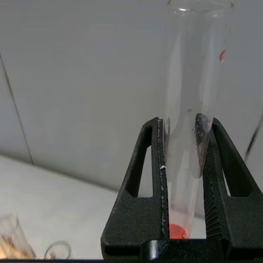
**What's the distance from my viewpoint to the spot at pixel (88, 196) (inches)?**
17.9 inches

**What's the distance from my viewpoint to the spot at pixel (238, 181) (inches)?**
5.1 inches

**What's the distance from my viewpoint to the spot at pixel (135, 203) (inches)?**
4.7 inches

**What's the distance from my viewpoint to the spot at pixel (22, 250) (inches)?**
11.7 inches

**What's the distance from my viewpoint to the spot at pixel (56, 200) (inches)?**
17.7 inches

**What's the distance from my viewpoint to the spot at pixel (137, 35) (inches)?**
11.4 inches

